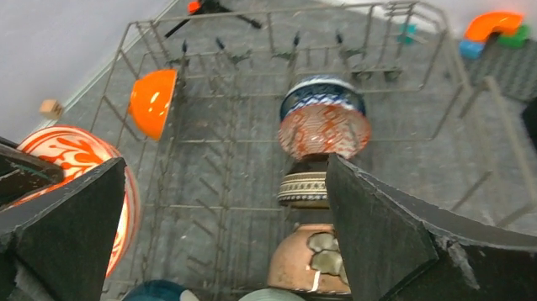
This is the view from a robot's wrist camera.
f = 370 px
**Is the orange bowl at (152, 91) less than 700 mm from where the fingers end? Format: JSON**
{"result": true}

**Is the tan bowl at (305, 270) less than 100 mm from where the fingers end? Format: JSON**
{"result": false}

